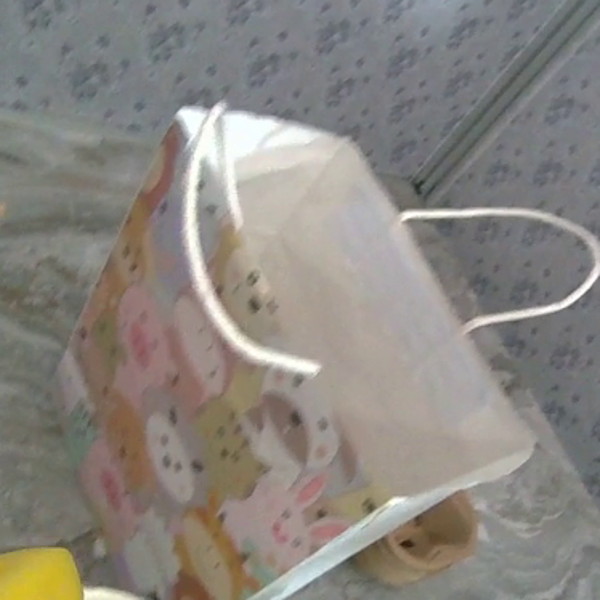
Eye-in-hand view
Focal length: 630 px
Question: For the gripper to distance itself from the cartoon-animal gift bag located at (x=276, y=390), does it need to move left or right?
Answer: right

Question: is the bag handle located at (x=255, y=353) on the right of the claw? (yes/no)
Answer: no

